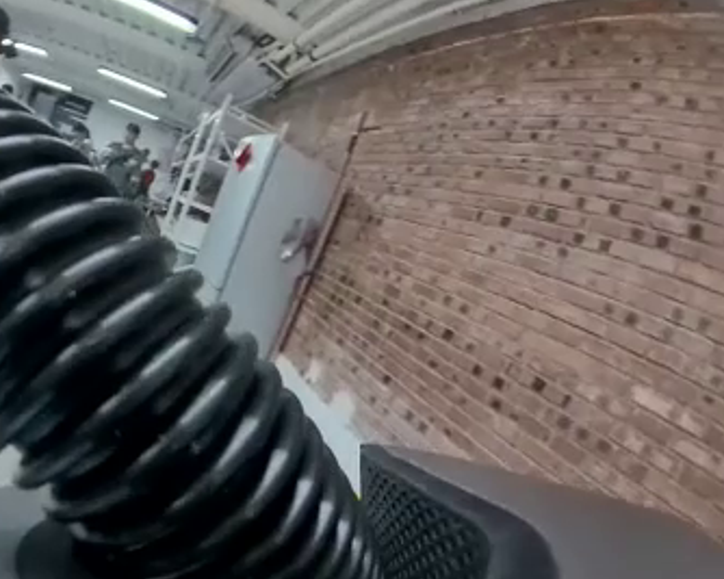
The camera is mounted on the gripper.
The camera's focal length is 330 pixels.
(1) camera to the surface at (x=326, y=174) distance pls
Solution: Roughly 174.3cm
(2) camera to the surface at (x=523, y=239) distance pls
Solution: Roughly 115.3cm
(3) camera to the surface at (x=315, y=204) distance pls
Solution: Roughly 176.6cm
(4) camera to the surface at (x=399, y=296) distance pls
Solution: Roughly 149.6cm
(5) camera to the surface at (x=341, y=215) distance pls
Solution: Roughly 194.7cm
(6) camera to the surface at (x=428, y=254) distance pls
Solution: Roughly 143.9cm
